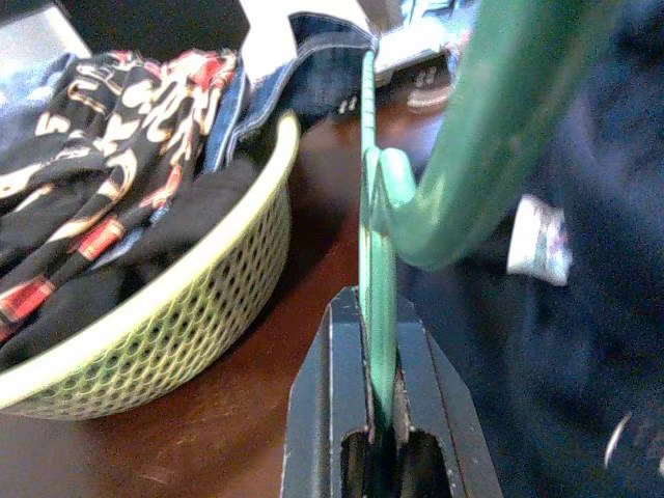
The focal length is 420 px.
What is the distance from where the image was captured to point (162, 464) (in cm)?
21.5

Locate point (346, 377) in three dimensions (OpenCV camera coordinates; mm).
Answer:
(2, 22, 71)

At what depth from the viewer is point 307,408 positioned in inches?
2.68

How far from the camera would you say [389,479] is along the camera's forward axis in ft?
0.23

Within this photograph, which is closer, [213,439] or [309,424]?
[309,424]

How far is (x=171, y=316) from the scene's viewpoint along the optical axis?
182 millimetres

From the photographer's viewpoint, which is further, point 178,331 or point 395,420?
point 178,331

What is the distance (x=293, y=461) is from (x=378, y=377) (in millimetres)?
20

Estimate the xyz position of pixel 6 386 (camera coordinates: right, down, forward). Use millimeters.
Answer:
(-118, 52, 152)

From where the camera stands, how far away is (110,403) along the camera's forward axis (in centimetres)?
19.9

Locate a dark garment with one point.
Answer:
(581, 311)

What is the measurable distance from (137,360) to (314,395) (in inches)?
5.76

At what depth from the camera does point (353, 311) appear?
0.09 meters

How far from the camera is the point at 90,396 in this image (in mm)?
187

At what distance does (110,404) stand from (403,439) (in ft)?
0.60

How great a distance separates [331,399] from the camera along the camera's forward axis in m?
0.07

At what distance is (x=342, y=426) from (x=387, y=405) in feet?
0.04
